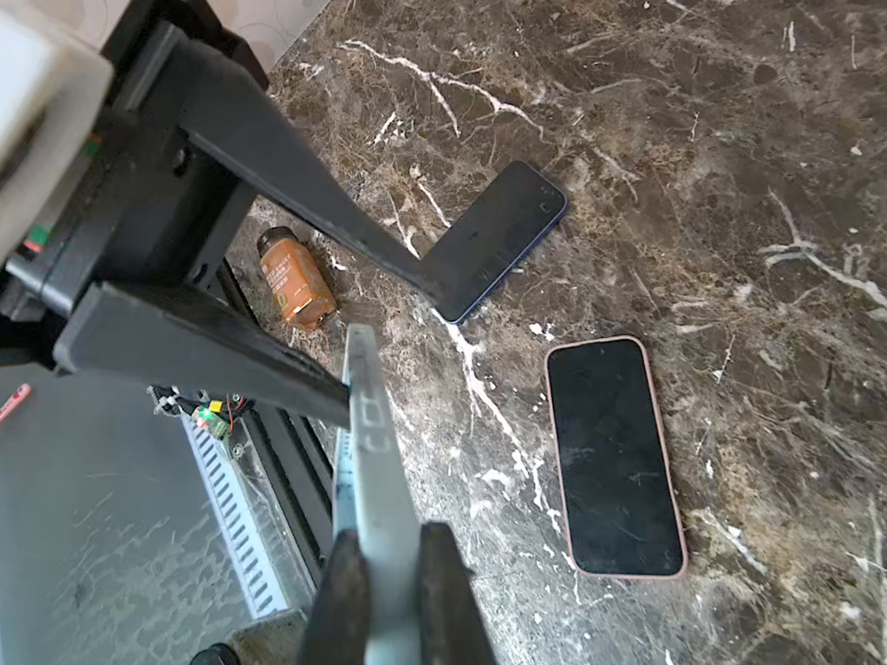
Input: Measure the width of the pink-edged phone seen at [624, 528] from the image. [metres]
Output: Around 0.073 metres, I'd say.
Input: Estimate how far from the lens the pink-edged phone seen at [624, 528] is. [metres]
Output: Roughly 0.354 metres from the viewpoint.
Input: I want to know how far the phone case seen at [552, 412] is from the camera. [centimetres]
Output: Approximately 39.6 centimetres.
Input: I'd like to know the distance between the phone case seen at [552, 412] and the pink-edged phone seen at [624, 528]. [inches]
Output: ~3.3 inches
